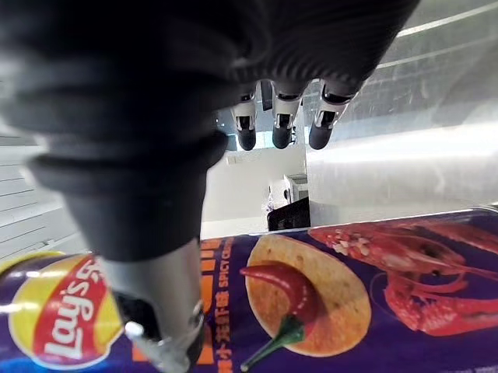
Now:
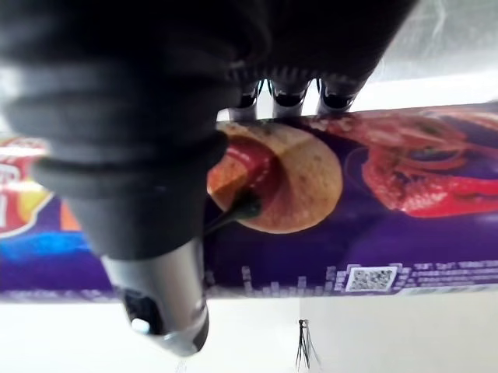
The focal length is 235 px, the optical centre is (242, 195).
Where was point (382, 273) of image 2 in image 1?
out of view
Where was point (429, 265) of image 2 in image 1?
out of view
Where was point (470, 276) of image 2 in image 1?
out of view
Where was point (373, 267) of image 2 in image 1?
out of view
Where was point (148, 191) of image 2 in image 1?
on the gripper
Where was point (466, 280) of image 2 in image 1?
out of view
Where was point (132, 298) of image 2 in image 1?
on the gripper
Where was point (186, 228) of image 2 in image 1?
on the gripper
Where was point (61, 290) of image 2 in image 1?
out of view
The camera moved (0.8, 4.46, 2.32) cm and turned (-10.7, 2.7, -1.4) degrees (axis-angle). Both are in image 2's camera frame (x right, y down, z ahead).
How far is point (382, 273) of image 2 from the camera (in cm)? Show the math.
In image 1: out of view, so can't triangulate
Depth ~ 8.5 cm
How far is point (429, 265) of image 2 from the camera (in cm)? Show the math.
In image 1: out of view, so can't triangulate
Depth ~ 8.3 cm
